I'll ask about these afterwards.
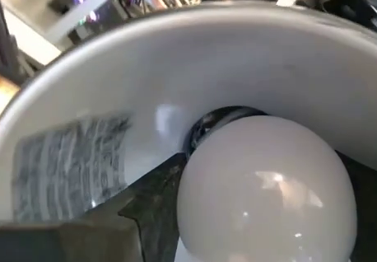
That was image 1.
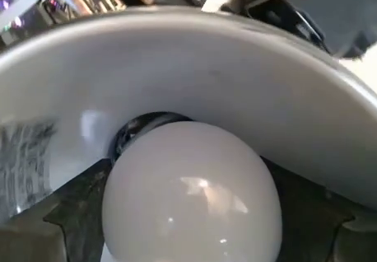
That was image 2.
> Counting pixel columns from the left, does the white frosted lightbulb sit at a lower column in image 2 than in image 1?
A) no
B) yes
B
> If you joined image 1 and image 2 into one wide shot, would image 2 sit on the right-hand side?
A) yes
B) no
A
